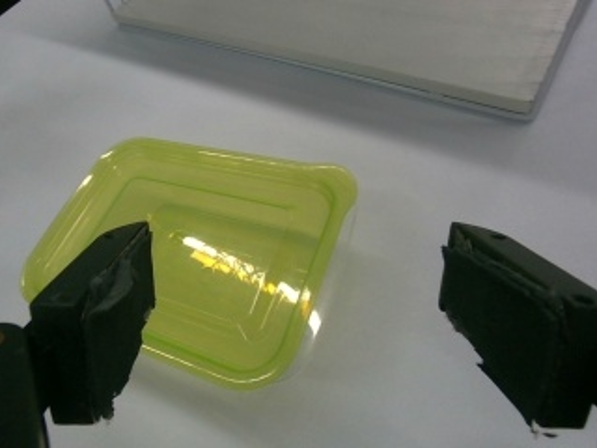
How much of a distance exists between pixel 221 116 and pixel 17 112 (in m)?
0.211

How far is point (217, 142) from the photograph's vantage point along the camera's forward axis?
11.61 inches

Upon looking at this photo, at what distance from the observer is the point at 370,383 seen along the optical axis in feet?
0.638

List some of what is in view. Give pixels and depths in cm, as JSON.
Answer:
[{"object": "container", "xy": [222, 252], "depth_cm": 23.1}]

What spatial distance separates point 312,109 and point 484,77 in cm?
11.2

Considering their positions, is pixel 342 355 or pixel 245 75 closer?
pixel 342 355

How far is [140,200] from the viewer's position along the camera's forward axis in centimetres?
23.6

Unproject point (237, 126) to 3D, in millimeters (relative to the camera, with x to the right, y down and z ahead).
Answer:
(-46, -73, 301)

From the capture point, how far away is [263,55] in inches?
13.11

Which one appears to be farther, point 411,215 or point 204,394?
point 411,215

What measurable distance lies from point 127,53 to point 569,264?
390 mm

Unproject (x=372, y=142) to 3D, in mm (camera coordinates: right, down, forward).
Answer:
(48, -53, 271)

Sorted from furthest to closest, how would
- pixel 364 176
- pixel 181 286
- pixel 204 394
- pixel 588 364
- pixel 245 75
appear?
pixel 245 75 > pixel 364 176 > pixel 181 286 > pixel 204 394 > pixel 588 364

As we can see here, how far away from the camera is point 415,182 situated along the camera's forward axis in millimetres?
251

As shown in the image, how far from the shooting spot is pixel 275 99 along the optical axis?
1.014ft

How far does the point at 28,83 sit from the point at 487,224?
16.80 inches

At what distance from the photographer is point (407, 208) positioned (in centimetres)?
24.2

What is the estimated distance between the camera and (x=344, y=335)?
0.208 m
